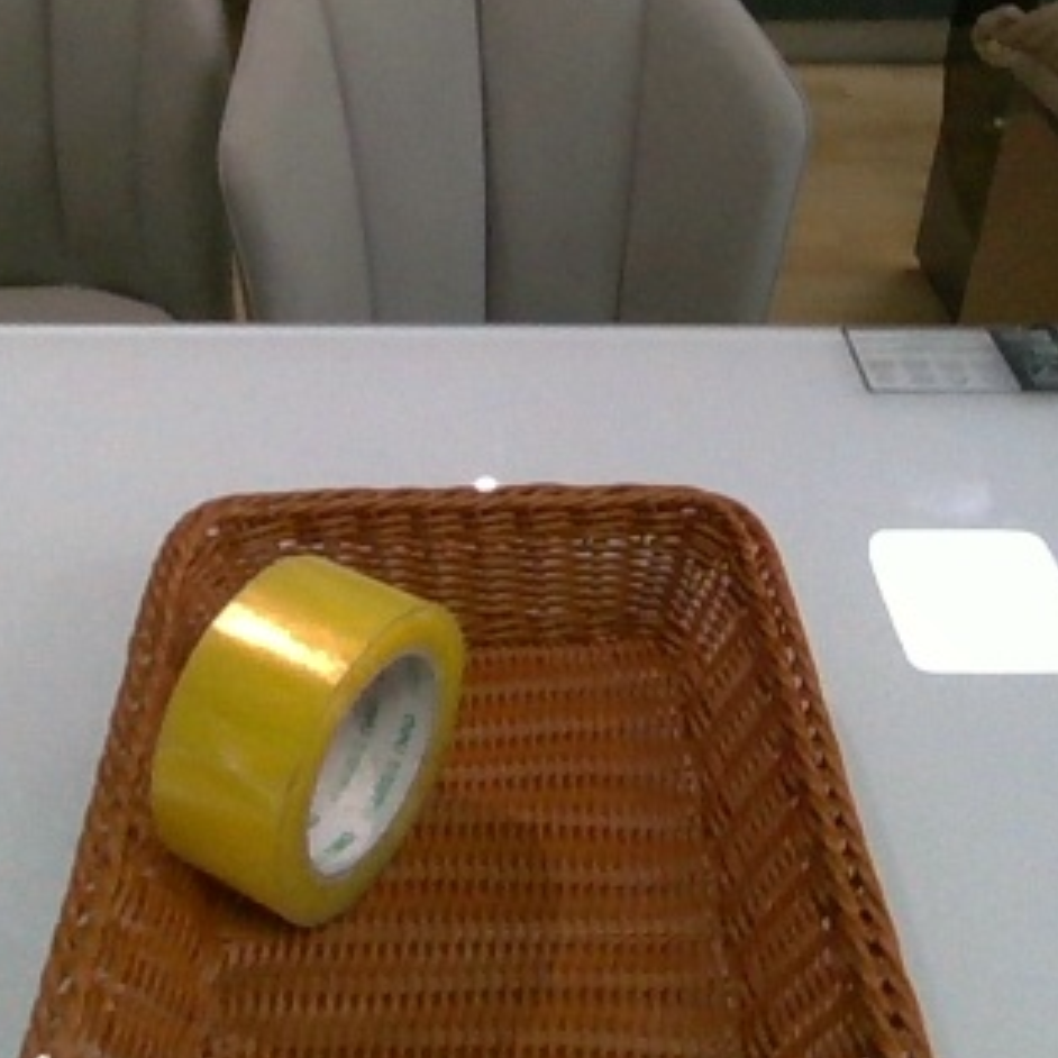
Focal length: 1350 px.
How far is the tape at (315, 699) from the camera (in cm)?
43.3
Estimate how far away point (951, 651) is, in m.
0.60
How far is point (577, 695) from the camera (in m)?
0.56
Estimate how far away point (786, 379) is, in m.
0.80
